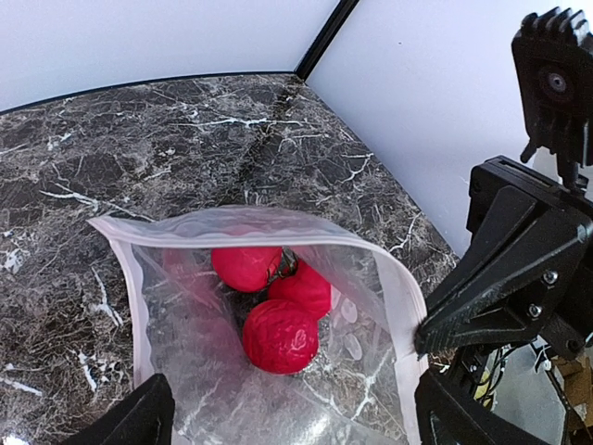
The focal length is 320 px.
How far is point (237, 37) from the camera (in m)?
0.576
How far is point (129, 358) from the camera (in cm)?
26.4
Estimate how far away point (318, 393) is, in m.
0.335
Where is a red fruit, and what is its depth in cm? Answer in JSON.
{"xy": [281, 340], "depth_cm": 26.7}
